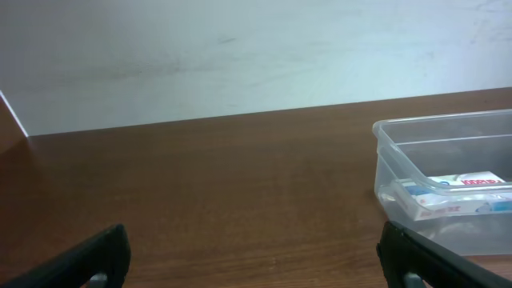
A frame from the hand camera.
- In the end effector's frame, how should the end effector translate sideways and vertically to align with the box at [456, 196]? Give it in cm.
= right: 17.1, down: 6.4
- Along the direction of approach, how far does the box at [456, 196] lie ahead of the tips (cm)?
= 10.7
